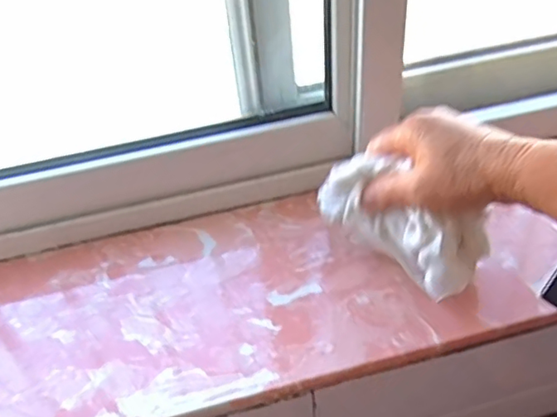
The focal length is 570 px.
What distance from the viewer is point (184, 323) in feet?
1.455

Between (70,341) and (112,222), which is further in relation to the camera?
(112,222)

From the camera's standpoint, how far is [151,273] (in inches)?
19.06

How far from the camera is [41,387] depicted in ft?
1.338

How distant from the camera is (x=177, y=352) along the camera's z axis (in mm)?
423

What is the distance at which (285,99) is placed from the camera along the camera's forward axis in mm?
534

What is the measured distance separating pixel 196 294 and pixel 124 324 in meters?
0.060

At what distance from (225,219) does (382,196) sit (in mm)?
169

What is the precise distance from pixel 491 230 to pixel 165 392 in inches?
12.14

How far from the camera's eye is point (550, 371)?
0.630m

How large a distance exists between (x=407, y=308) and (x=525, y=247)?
0.121 meters

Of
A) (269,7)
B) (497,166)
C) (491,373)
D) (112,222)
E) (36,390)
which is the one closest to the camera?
(497,166)

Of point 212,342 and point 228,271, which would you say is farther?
point 228,271

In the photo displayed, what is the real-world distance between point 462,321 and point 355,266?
94mm

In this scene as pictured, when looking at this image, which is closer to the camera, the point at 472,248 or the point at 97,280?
the point at 472,248

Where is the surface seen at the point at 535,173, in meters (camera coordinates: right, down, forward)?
(0.156, -0.021, 0.344)

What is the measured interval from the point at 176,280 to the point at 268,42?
22.0 cm

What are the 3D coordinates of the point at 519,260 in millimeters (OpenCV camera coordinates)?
(204, 44, 479)

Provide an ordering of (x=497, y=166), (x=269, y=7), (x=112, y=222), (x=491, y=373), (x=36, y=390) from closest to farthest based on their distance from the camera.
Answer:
1. (x=497, y=166)
2. (x=36, y=390)
3. (x=269, y=7)
4. (x=112, y=222)
5. (x=491, y=373)

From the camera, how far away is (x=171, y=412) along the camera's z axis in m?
0.386

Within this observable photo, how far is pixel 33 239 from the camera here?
51.1 cm

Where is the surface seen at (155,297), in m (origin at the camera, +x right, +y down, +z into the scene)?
(-0.101, 0.073, 0.465)

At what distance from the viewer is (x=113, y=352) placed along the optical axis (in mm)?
427
